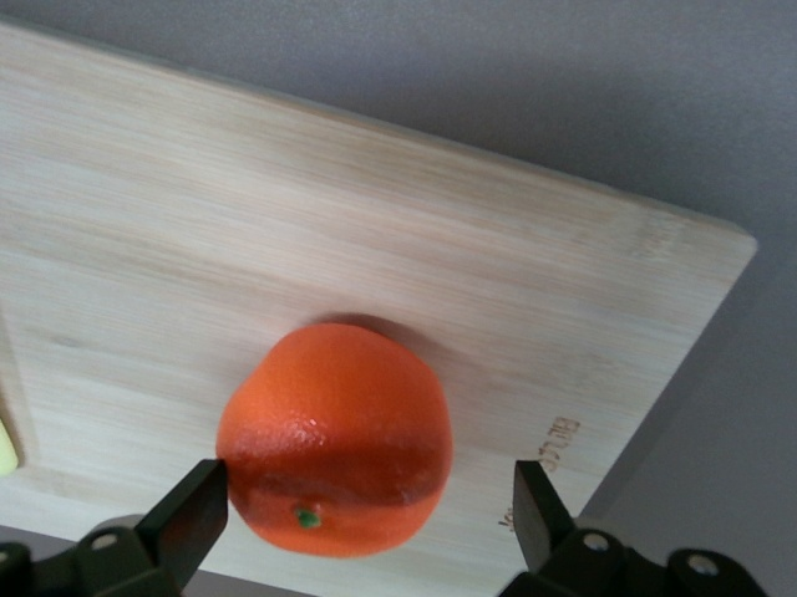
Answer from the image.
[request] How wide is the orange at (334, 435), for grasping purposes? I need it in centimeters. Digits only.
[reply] 7.2
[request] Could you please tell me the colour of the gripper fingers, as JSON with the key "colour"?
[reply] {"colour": "black"}
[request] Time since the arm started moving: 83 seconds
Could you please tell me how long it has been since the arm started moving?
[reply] It has been 83 seconds since the arm started moving.
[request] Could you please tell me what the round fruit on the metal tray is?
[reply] It's on a wooden board; it looks like an orange.
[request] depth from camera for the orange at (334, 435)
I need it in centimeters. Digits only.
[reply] 13.3
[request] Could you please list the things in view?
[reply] An orange fruit, a pale wooden board, black gripper fingers, a grey surface and part of a light yellow-green object at the left edge are in view.
